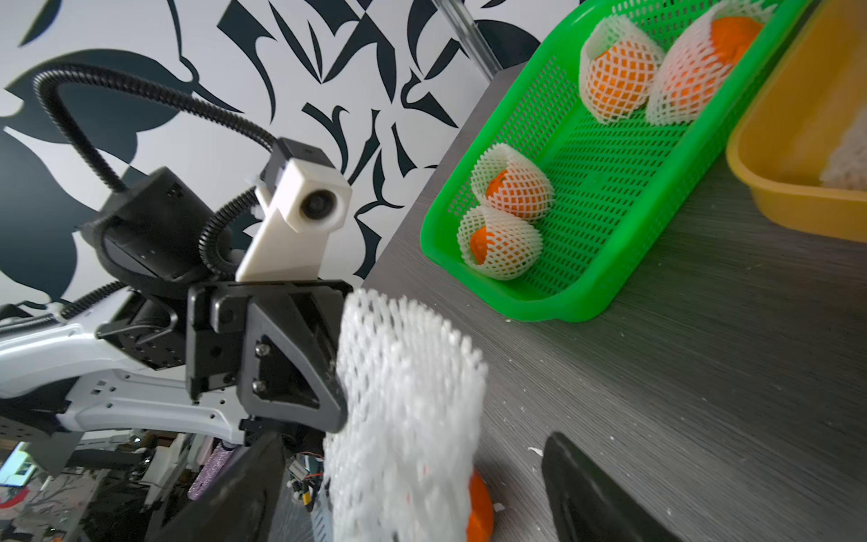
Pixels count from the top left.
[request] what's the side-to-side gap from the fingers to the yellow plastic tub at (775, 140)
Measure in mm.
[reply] 268 right
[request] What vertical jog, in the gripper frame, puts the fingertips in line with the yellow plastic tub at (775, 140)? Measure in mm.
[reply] 70 up
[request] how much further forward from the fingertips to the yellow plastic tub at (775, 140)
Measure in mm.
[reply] 186
